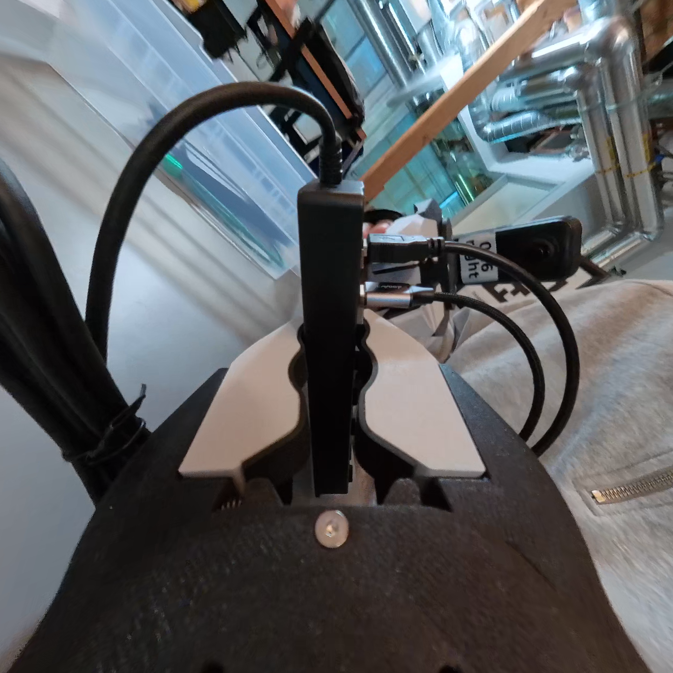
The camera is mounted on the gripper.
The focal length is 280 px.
Prompt: Between pixel (554, 99) and pixel (354, 484), what's the distance in centimeters?
Response: 358 cm

Prompt: i need the depth for pixel (25, 373)
I need it in centimeters.
Response: 6 cm

Prompt: Which lies at a shorter distance from the camera: pixel (447, 391) or pixel (351, 175)?
Response: pixel (447, 391)

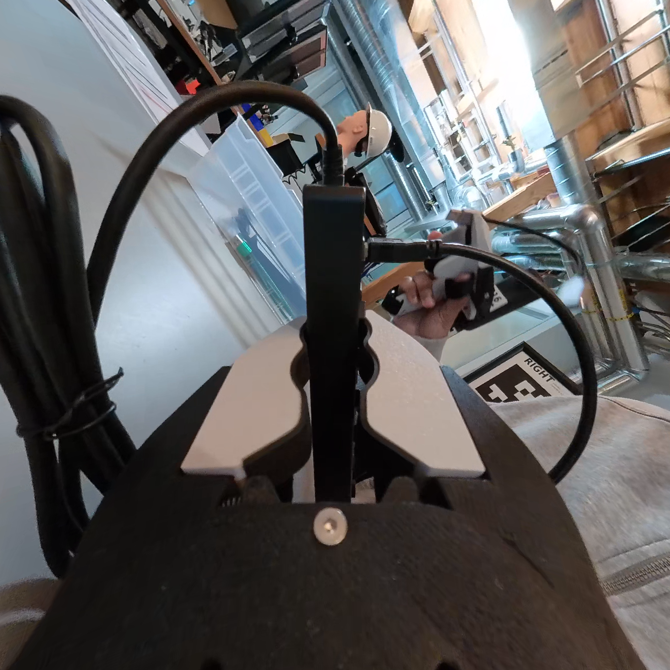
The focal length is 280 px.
Prompt: Between pixel (626, 41) and pixel (662, 665), what's the distance in centimeters?
Response: 371 cm

Prompt: i need the depth for pixel (662, 665)
I need it in centimeters.
Response: 16 cm

Prompt: Which lies at a shorter distance from the camera: pixel (549, 159) or pixel (144, 103)?
Response: pixel (144, 103)

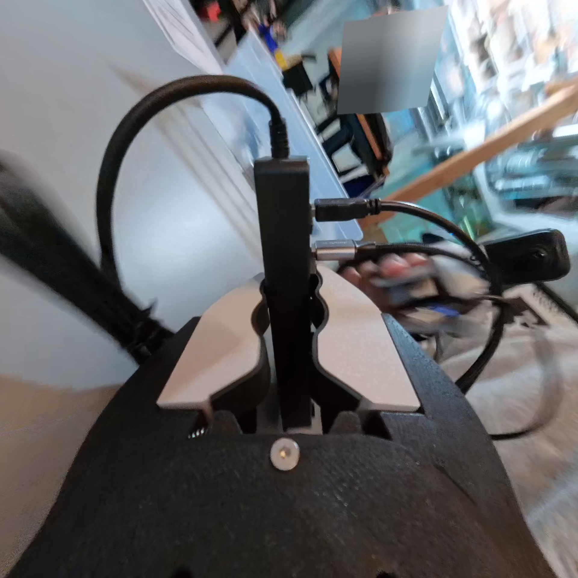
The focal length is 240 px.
Prompt: Between pixel (376, 138) and pixel (321, 421), what's the distance in centimeters?
Response: 173 cm

Prompt: i need the depth for pixel (340, 486)
I need it in centimeters.
Response: 5 cm

Prompt: Which lies at a shorter distance from the camera: pixel (244, 380) or pixel (444, 224)?
Response: pixel (244, 380)

